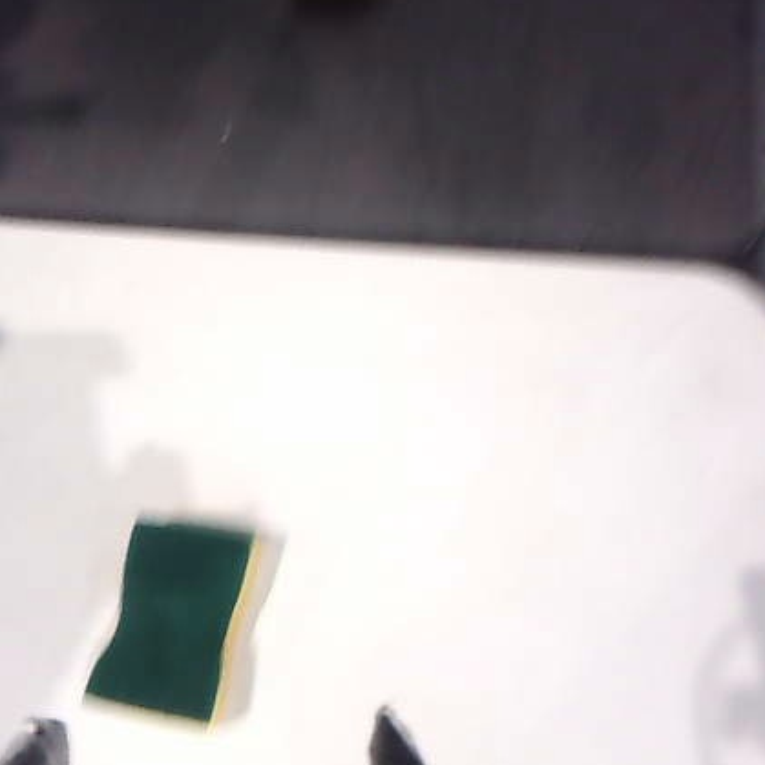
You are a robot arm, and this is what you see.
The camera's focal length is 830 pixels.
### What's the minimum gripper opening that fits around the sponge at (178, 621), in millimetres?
74 millimetres

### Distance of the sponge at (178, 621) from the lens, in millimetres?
442 millimetres

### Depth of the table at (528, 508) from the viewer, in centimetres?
45.7 centimetres

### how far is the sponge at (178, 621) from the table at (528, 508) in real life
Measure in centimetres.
20.0 centimetres

